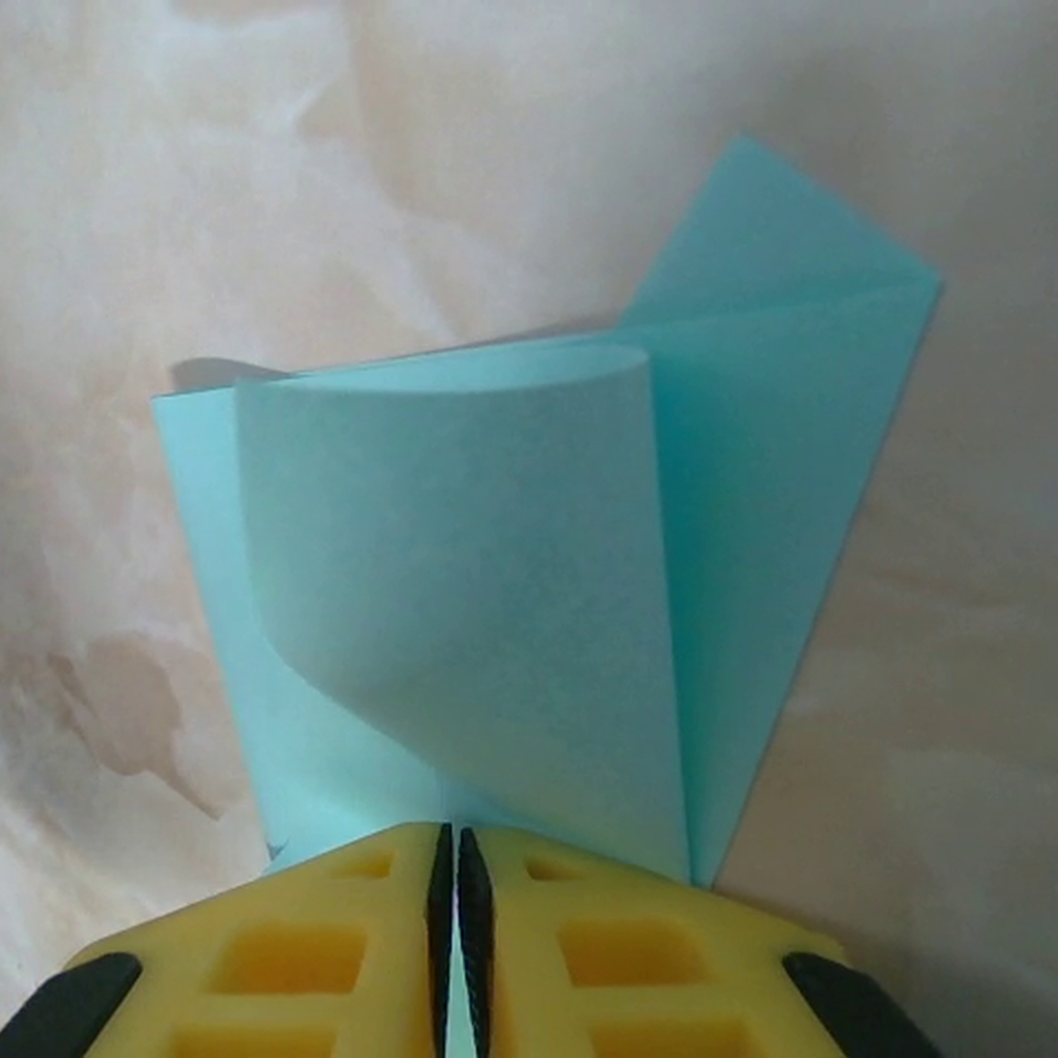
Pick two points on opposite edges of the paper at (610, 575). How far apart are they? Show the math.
Real size ≈ 4.5 cm
Edge pixels: (508, 344), (727, 840)
Apparent size = √((727 − 508)² + (840 − 344)²) = 542 px
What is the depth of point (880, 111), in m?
0.05
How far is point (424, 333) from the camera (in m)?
0.08
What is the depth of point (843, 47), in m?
0.05
